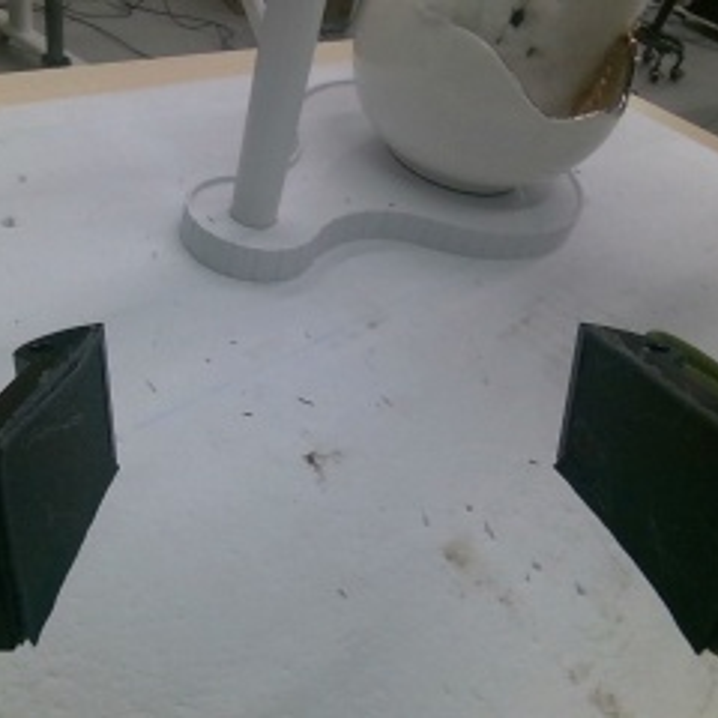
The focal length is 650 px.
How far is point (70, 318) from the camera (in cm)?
22.6
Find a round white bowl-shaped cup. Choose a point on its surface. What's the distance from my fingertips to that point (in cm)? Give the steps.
Where the fingertips would meet: at (336, 402), depth ~ 11.4 cm
Round white bowl-shaped cup: at (465, 127), depth ~ 28.4 cm
Ahead = object depth - fingertip depth = 28.4 - 11.4 = 17.0 cm
Right of the fingertips ~ 7.1 cm
Down from the fingertips ~ -10.9 cm
Distance = sqrt(ahead**2 + right**2 + down**2) = sqrt(17.0**2 + 7.1**2 + (-10.9)**2) = 21.4 cm
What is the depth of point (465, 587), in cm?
18.4
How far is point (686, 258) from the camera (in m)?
0.36
